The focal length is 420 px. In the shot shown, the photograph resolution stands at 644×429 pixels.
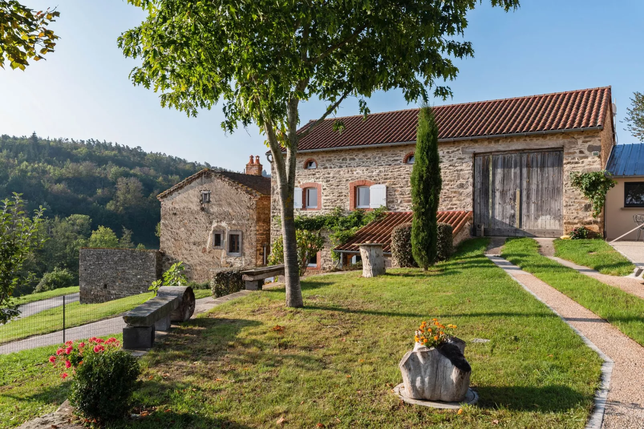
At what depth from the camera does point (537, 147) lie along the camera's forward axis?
46.7 feet

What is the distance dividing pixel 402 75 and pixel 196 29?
12.8 feet

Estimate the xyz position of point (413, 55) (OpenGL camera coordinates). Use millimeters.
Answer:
(1638, 2835, -7445)

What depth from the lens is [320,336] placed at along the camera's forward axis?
6.20 meters

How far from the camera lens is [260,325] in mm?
7004

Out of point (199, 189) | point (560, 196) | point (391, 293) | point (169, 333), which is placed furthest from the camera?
point (199, 189)

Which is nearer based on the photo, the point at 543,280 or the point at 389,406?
the point at 389,406

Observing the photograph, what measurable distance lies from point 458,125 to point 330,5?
33.9 ft

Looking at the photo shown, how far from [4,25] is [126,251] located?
63.0ft

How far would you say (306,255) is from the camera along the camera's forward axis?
53.4 feet

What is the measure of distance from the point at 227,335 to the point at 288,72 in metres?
4.39

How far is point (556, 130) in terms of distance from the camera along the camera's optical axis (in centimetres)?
1354

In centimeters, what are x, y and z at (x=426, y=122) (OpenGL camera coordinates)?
(283, 249, -1134)

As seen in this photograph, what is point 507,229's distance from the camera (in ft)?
48.6

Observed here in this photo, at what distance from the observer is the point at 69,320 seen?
465 inches

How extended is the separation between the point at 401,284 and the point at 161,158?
2765 inches

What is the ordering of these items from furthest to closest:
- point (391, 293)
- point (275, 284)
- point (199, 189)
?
point (199, 189) > point (275, 284) > point (391, 293)

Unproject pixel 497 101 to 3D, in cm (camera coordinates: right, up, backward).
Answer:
(722, 463, -1709)

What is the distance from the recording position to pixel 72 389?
394 cm

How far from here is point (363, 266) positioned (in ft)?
38.2

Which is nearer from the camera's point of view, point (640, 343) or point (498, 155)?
point (640, 343)

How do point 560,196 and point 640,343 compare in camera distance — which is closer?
point 640,343

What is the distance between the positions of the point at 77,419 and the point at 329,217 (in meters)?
13.6
